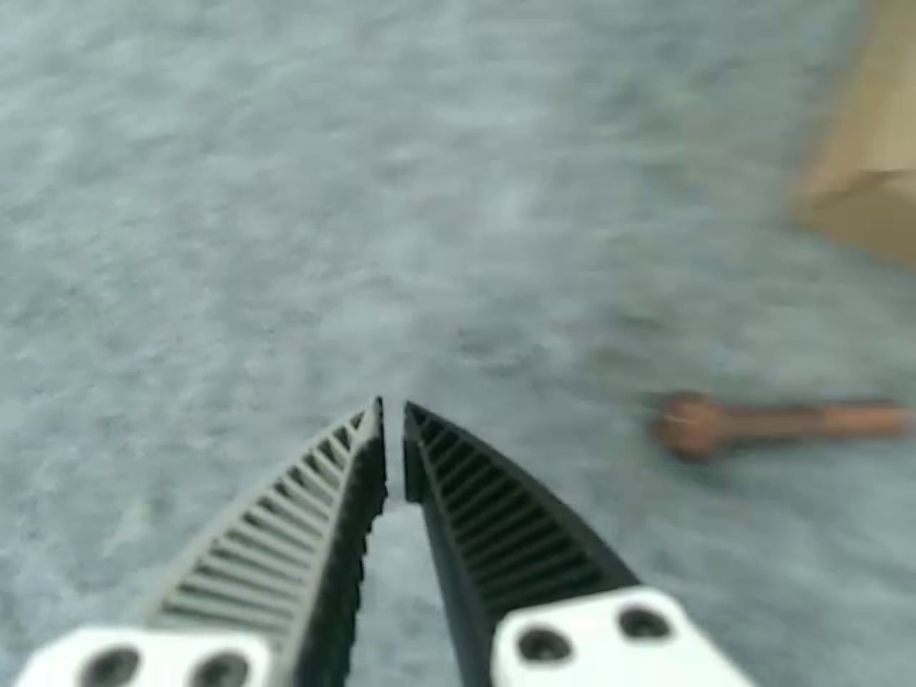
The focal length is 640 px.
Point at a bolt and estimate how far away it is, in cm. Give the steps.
Location: (780, 424)
Edges: (653, 424), (902, 434)
Span in pixels = √((902 − 653)² + (434 − 424)²) = 249 px
Physical span ≈ 6.9 cm
Depth = focal length × physical span ÷ span in pixels = 640 × 6.9 ÷ 249 = 17.7 cm
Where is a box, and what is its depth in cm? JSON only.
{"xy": [876, 159], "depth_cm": 14.9}
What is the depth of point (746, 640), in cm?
17.5
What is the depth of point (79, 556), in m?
0.174
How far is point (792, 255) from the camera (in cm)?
18.3
